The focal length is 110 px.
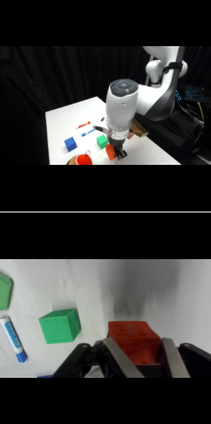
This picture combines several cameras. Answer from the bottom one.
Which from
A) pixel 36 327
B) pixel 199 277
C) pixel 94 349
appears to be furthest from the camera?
pixel 36 327

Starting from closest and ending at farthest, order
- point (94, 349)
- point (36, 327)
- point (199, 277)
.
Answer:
point (94, 349) → point (199, 277) → point (36, 327)

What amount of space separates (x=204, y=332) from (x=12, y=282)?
419 millimetres

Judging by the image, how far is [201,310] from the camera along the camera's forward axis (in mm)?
228

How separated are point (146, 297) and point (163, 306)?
1.59 inches

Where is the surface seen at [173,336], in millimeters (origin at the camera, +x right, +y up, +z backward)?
(148, -35, -249)

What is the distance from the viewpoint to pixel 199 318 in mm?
233

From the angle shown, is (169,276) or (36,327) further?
(36,327)

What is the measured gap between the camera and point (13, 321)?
269 millimetres

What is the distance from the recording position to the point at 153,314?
23.8 centimetres

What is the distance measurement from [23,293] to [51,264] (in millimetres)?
92

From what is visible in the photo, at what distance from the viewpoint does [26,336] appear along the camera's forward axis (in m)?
0.279

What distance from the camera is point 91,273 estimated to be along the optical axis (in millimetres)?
222

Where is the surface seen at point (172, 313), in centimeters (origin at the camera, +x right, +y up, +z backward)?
(13.8, 1.4, -23.4)

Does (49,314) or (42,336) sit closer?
(49,314)

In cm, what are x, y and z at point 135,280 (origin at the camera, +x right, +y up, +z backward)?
(5.7, 7.7, -22.0)

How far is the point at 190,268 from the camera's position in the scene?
0.206 meters

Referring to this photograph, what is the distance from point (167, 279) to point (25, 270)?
11.05 inches

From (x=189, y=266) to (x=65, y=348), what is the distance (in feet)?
1.021

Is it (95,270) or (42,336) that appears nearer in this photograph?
(95,270)

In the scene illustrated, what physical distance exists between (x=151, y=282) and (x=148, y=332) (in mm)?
133

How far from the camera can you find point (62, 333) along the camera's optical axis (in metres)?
0.213

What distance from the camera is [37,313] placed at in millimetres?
258
